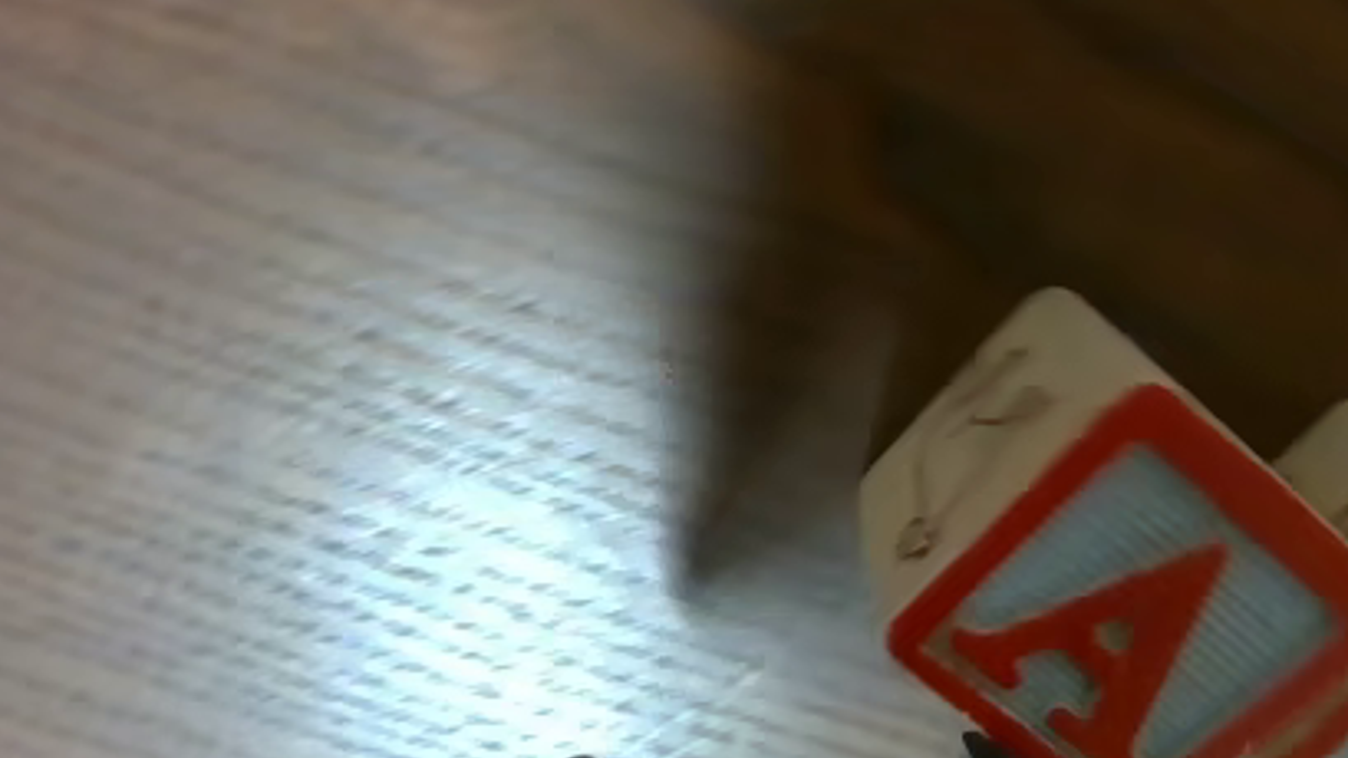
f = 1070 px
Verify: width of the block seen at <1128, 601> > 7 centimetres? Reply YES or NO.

NO.

